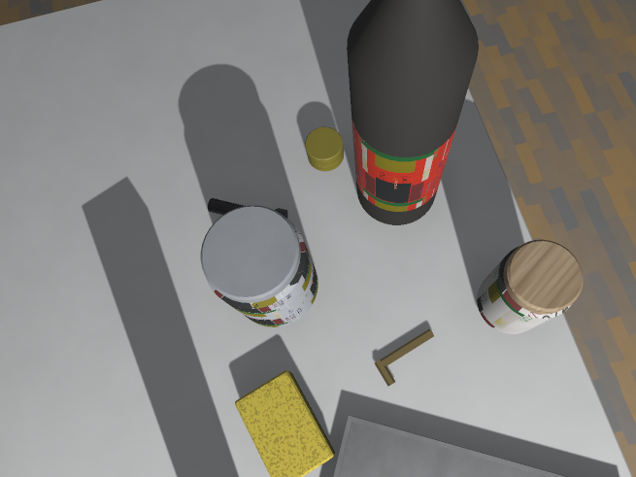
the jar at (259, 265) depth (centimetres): 40.1
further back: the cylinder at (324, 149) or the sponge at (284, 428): cylinder
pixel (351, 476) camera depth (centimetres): 45.6
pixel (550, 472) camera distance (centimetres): 42.7
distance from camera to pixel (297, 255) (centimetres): 40.3
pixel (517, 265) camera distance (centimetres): 38.9
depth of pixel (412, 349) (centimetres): 48.5
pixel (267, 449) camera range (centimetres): 45.0
